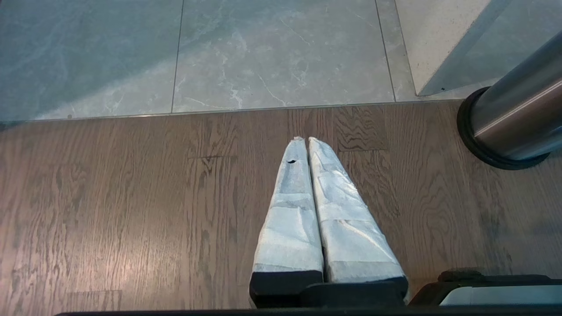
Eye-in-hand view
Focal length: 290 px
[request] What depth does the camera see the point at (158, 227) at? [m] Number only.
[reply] 0.692
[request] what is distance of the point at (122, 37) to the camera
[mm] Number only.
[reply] 885
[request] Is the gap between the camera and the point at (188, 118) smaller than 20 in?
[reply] no
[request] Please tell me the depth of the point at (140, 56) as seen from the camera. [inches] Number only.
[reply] 33.8
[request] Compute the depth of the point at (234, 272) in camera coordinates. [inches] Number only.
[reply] 25.9
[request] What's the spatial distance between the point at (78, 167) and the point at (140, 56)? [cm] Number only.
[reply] 36.9
